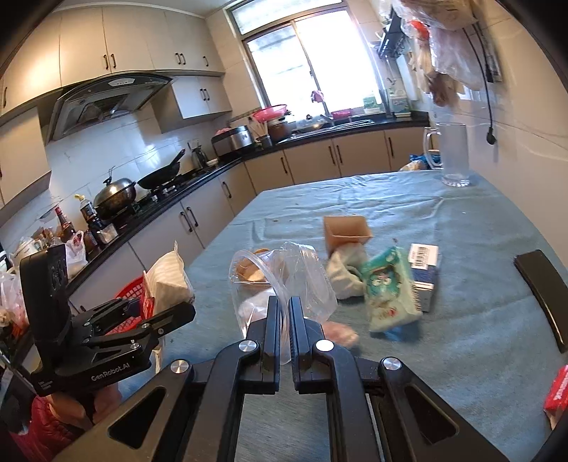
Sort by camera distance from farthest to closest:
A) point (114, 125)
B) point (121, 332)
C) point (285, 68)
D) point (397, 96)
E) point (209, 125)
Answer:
point (209, 125)
point (285, 68)
point (397, 96)
point (114, 125)
point (121, 332)

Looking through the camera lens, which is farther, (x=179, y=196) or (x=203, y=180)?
(x=203, y=180)

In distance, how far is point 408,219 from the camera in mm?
340

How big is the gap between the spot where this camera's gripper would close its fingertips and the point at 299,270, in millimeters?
30

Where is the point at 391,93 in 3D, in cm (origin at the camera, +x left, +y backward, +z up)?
(-92.3, -130.2, 124.7)

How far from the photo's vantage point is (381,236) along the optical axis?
0.326 metres

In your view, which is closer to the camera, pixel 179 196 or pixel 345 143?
pixel 179 196

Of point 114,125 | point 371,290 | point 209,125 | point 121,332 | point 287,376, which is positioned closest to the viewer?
point 121,332

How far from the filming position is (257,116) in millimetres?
1752

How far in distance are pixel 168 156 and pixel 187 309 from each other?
1869 mm

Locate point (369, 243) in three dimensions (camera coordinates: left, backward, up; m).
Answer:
(-0.141, -0.321, 0.002)

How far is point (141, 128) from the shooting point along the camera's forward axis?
1.301 metres

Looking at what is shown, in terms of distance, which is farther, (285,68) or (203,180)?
(285,68)

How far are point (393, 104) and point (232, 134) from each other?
4.488 feet

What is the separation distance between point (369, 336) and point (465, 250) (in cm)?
19.9

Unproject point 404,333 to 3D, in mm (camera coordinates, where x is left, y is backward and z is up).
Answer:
(-125, -179, -89)

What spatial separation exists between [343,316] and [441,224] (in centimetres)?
24.2

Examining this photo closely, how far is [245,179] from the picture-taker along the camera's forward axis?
1.679m

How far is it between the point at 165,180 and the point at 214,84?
49.21 inches

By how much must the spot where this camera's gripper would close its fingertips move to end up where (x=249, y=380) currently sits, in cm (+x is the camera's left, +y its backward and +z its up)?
(1.2, 6.3, -1.2)

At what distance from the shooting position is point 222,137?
1579mm

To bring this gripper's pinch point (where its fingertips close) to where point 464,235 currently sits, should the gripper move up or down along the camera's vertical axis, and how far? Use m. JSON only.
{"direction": "up", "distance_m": 0.051}

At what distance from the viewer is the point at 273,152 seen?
1.556 m

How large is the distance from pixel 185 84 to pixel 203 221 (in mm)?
1258

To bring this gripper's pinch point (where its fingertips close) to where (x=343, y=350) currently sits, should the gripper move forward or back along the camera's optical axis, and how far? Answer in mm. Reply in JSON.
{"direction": "back", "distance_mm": 54}

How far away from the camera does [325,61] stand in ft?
4.759

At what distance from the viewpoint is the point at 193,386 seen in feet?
0.199
